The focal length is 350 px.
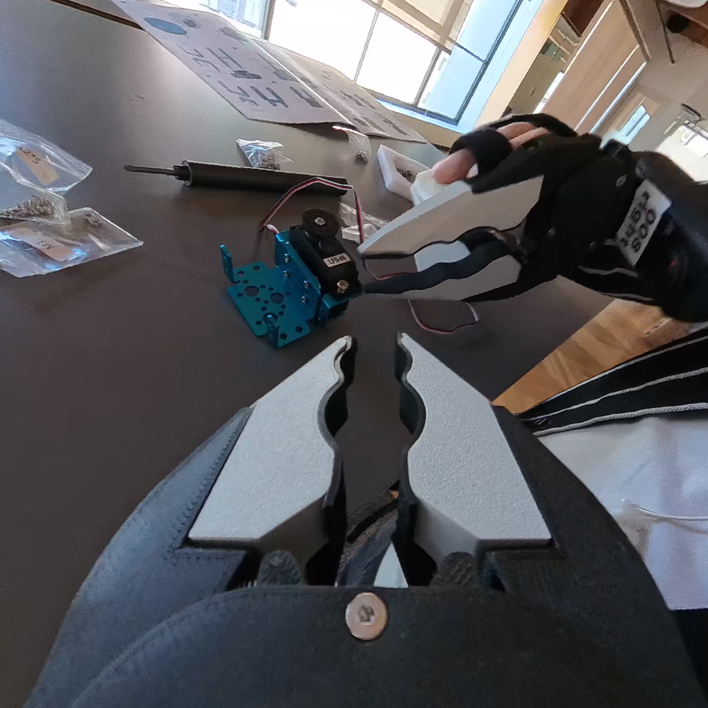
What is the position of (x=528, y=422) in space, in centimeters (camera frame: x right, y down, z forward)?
(13.2, 5.1, 25.1)

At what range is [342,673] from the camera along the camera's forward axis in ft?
0.141

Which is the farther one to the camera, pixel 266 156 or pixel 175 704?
pixel 266 156

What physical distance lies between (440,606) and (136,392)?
150mm

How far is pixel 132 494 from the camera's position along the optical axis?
130 millimetres

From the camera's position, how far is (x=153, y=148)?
290 millimetres

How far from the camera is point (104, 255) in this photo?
0.650 feet

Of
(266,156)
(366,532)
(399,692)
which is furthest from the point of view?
(266,156)

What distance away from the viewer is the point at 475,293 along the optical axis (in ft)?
0.748

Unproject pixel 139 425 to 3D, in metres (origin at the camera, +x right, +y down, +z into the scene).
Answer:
(-0.085, 0.029, 0.147)

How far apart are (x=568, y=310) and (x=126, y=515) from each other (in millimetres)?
460

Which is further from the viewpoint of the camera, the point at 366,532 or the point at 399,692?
the point at 366,532

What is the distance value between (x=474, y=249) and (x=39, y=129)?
29.1 centimetres

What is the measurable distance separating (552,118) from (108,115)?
0.322 m

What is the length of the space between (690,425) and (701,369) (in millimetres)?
34

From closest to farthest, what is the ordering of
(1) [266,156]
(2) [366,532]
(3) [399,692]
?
(3) [399,692], (2) [366,532], (1) [266,156]

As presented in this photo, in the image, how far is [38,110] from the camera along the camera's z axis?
0.871 feet

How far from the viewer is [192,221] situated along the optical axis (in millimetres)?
248

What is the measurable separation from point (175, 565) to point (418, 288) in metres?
0.182

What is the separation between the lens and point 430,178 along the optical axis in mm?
211

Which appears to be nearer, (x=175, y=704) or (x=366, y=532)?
(x=175, y=704)

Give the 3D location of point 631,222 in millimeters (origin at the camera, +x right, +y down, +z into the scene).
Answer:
(163, -76, 198)

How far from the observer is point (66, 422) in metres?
0.138
